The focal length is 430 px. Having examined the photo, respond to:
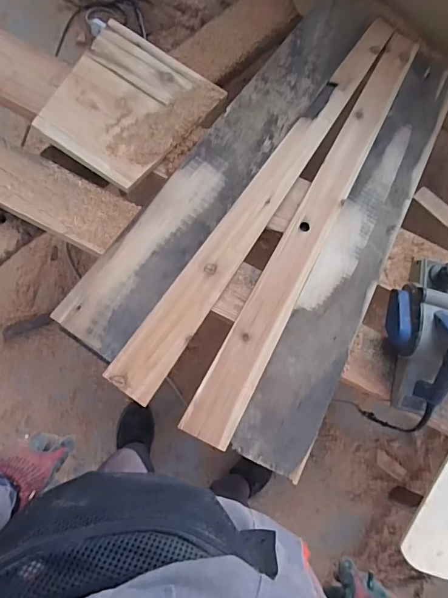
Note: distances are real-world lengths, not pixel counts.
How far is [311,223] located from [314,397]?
36.8 centimetres

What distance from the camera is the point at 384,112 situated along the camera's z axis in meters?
1.015

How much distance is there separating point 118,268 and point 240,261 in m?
0.253

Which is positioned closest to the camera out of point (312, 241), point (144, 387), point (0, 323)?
point (144, 387)

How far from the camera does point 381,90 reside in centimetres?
102.1

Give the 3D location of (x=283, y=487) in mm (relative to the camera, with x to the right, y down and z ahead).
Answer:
(186, 591, 1352)

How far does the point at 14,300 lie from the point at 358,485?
1254mm

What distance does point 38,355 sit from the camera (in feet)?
4.452

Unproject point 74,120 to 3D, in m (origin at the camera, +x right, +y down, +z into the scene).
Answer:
(-0.318, -0.379, 0.912)

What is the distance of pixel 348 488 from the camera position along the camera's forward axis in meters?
1.382

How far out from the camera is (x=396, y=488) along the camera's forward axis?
1.376m

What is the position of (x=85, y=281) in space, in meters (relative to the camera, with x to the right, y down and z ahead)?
(-0.277, -0.035, 0.858)

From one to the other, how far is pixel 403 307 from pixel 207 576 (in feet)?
2.442

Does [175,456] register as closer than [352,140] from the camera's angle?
No

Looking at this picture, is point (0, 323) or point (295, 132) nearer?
point (295, 132)

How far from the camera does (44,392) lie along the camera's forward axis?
1.343m

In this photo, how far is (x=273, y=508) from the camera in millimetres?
1335

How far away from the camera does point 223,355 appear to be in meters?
0.865

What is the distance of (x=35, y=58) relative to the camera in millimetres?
954

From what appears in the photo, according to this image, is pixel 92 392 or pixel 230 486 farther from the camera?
pixel 92 392

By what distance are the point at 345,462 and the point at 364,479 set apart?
80 mm

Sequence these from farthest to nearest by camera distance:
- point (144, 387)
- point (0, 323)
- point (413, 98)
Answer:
1. point (0, 323)
2. point (413, 98)
3. point (144, 387)

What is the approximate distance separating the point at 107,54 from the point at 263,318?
681mm
